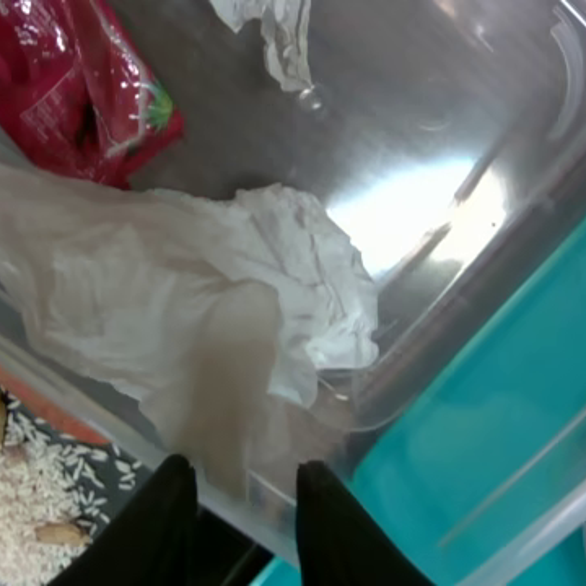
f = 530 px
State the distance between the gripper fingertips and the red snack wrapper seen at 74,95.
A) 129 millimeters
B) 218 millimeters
A) 129 millimeters

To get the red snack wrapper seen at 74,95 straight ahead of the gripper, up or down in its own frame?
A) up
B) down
A) up

